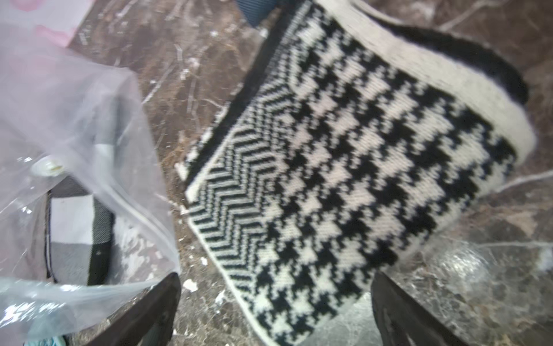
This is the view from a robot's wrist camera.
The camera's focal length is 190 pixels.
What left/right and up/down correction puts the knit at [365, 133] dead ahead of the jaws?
right 5.9 cm, up 5.3 cm
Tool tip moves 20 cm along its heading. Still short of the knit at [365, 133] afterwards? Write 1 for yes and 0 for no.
0
